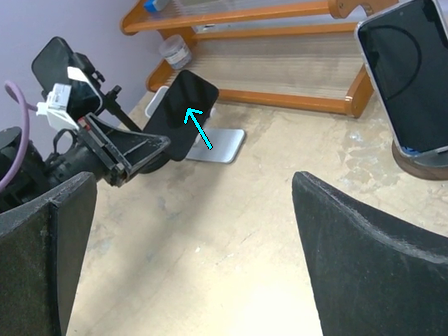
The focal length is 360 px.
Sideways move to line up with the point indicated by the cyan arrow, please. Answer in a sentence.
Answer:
Centering the tool tip on the point indicated by the cyan arrow calls for a sideways translation of 1.4 cm left.
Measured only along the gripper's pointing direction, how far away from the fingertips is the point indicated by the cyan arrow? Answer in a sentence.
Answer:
Looking down the gripper's axis, the fingertips are behind the point indicated by the cyan arrow by 31.3 cm.
